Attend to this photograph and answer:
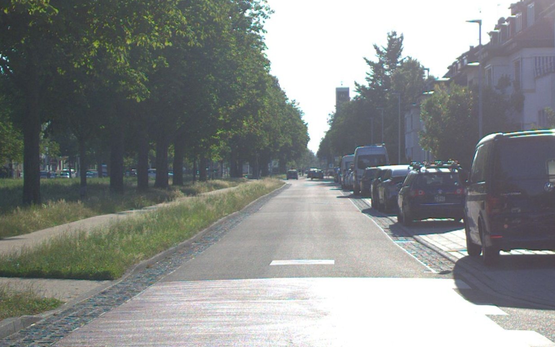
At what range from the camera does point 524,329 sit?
45.7ft

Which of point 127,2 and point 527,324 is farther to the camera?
point 127,2

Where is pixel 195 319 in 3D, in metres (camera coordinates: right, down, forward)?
(-0.77, 1.37, 14.51)

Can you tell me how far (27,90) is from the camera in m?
57.1

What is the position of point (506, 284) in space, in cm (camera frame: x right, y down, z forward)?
(292, 140, 1942)

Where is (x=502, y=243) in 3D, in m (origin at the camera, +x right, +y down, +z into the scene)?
(3.25, 1.00, 22.06)

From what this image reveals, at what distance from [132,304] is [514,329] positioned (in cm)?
468

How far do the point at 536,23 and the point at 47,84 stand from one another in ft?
103

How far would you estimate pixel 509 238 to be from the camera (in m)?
22.2

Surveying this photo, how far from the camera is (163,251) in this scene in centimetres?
2581

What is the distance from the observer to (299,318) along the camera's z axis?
1447 cm

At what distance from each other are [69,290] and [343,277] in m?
3.68

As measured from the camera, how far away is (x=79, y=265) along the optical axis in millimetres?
21505

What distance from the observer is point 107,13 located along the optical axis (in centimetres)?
3525

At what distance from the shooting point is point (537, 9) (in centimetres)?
7695

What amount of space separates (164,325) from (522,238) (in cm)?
930

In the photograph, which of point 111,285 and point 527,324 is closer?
point 527,324

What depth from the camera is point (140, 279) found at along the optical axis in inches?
829

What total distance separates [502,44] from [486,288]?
57439mm

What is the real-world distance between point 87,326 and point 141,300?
313 centimetres

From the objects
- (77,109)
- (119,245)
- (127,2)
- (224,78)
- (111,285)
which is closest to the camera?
(111,285)

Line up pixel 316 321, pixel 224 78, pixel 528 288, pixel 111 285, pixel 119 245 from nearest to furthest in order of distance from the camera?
pixel 316 321 → pixel 528 288 → pixel 111 285 → pixel 119 245 → pixel 224 78
